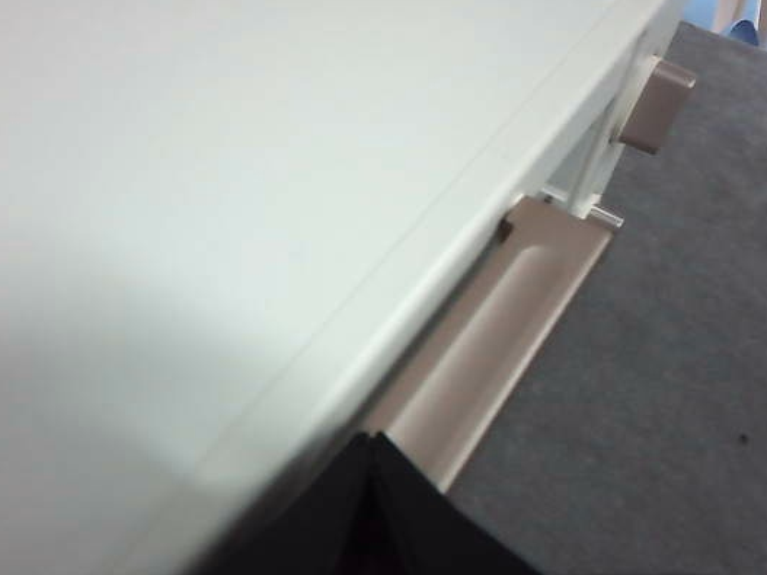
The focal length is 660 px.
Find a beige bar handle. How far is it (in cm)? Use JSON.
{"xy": [437, 405], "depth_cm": 14.9}
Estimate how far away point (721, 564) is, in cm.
31.6
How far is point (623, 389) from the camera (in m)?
0.37
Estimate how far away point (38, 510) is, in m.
0.12
